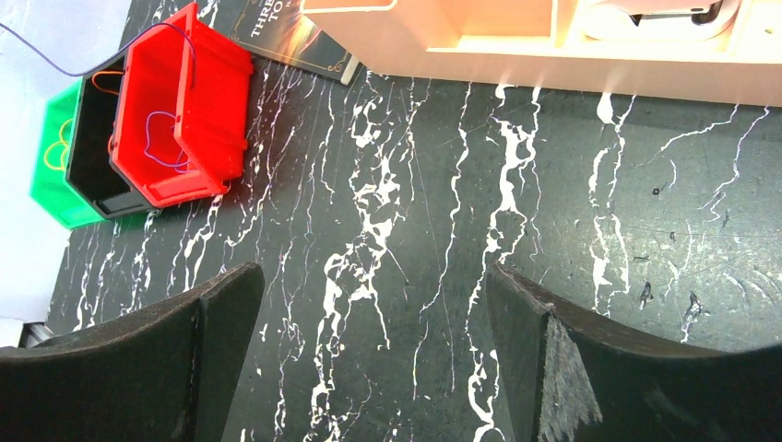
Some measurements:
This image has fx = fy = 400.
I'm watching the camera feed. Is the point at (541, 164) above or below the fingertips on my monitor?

above

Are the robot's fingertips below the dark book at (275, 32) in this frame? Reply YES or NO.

YES

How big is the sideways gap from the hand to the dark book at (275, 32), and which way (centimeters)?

11.1 left

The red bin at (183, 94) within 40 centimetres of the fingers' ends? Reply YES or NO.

YES

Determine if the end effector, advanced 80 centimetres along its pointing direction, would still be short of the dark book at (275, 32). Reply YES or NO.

NO

